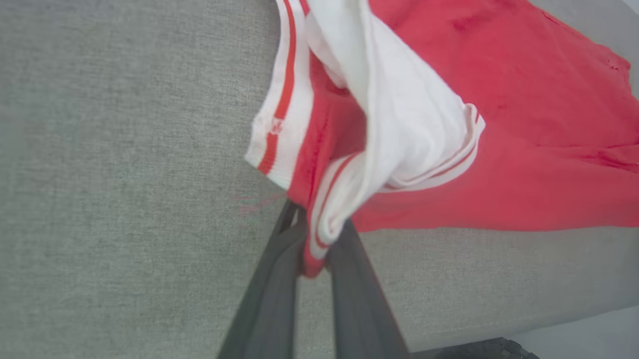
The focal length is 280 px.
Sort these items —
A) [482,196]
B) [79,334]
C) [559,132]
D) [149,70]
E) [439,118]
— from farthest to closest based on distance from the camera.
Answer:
[559,132] → [482,196] → [149,70] → [79,334] → [439,118]

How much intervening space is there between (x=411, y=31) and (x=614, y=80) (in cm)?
27.9

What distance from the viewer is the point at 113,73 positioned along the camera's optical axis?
0.485 feet

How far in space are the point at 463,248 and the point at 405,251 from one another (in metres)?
0.050

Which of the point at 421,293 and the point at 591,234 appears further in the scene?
the point at 591,234

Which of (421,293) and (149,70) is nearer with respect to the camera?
(149,70)

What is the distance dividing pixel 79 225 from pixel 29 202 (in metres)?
0.025

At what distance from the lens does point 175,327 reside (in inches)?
5.63

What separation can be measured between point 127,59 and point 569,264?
0.375m

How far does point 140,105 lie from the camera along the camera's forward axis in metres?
0.149

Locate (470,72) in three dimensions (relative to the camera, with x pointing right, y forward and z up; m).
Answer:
(0.125, 0.219, 0.088)

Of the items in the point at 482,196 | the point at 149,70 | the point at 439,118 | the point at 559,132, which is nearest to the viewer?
the point at 439,118

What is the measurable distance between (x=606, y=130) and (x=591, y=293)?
0.543 ft

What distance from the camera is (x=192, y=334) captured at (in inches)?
5.71

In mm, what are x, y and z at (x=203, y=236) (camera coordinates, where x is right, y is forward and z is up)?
(-63, 153, -31)

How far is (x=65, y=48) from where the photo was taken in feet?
0.470

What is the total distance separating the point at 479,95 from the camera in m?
0.218

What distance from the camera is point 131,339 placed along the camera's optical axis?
0.137m

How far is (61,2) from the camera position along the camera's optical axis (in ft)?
0.483

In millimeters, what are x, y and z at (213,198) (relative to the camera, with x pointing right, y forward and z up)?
(-59, 155, -10)

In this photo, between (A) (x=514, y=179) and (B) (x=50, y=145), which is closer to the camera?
(B) (x=50, y=145)

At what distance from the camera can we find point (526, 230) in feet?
0.719

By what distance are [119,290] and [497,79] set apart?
0.303 m
